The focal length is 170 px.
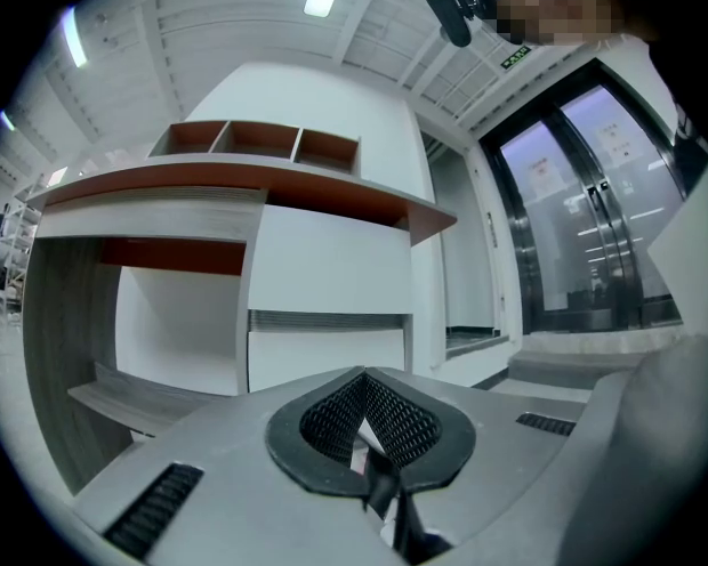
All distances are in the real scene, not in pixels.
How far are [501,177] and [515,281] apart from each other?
1.221 m

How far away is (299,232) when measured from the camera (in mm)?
185

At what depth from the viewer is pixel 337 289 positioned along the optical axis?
18.9 centimetres

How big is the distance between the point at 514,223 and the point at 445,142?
1074 mm

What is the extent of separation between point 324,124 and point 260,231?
2.937 ft

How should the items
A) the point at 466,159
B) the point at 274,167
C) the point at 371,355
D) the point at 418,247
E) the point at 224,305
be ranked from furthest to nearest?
the point at 466,159 → the point at 418,247 → the point at 224,305 → the point at 371,355 → the point at 274,167

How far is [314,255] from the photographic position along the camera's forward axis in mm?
187

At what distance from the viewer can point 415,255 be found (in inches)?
30.06

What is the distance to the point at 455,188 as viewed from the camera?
1752 millimetres

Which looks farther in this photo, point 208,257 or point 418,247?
point 418,247

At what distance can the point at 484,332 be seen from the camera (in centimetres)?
142.5

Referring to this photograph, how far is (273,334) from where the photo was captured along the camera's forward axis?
17.8 cm

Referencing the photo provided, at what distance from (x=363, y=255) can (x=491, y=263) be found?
1570 millimetres

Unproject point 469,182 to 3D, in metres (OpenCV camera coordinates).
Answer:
(1.309, -1.158, 1.568)

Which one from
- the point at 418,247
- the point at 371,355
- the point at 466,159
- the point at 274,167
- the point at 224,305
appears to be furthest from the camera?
the point at 466,159

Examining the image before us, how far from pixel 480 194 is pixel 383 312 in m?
1.862

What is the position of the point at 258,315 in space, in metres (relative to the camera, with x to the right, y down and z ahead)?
(-0.107, 0.036, 0.179)

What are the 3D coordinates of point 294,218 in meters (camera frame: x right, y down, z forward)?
(-0.069, -0.074, 0.185)

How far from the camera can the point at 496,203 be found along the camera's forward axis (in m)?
1.198

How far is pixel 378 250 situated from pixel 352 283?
2.23 inches

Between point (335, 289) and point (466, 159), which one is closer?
point (335, 289)

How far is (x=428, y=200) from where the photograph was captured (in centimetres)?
84.2

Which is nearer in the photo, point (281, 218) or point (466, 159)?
point (281, 218)
